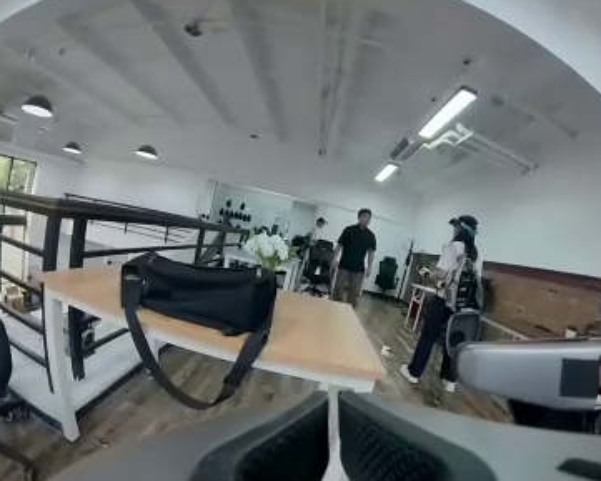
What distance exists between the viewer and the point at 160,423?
1.004 m

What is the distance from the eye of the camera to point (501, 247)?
9.552ft

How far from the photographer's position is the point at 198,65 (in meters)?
3.668

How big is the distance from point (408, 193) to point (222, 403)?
576.2 centimetres

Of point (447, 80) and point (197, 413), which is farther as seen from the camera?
point (447, 80)

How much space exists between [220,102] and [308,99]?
1.916m

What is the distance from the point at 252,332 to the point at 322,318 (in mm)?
396

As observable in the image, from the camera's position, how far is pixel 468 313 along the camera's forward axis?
1.749 metres

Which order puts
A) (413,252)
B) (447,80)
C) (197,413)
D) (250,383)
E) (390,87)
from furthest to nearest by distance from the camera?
(413,252) > (390,87) > (447,80) > (250,383) > (197,413)

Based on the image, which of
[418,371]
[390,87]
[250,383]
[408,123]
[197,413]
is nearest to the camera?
[197,413]

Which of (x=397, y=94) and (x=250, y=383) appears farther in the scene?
(x=397, y=94)

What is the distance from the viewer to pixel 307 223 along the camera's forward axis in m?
5.801

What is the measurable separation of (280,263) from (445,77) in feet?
10.367

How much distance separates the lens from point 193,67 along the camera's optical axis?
3.728 metres

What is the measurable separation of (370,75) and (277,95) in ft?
5.866

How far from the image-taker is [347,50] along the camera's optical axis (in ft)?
8.473

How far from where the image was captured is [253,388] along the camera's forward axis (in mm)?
1493

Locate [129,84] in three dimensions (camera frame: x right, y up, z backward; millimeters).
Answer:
(-3250, 2993, -3988)

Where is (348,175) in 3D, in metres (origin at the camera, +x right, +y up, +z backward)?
(1.109, 1.541, -5.779)

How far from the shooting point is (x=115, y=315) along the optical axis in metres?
0.636

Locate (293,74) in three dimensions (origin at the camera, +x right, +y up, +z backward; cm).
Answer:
(-14.3, 252.9, -352.0)

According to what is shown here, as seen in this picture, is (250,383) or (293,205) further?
(293,205)

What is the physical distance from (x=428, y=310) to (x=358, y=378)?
178.1 centimetres
